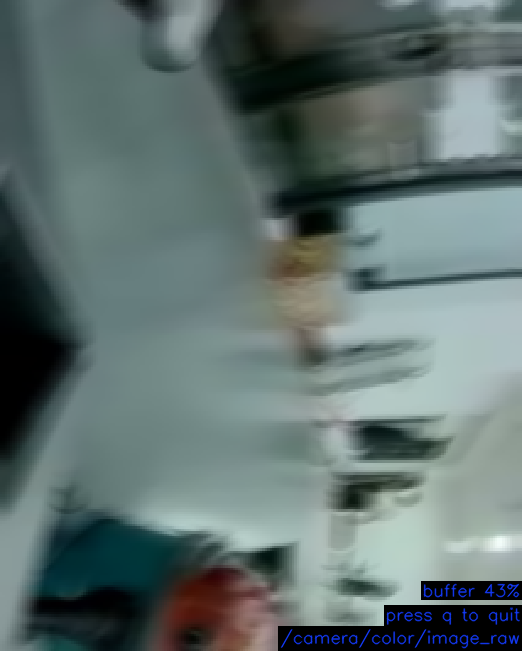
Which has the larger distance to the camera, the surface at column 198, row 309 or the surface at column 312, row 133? the surface at column 312, row 133
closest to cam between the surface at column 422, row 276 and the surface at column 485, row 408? the surface at column 422, row 276
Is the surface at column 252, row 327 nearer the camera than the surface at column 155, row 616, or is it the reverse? the surface at column 155, row 616
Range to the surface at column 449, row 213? approximately 232 centimetres
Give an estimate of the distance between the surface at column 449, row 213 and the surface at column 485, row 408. approximately 320 centimetres
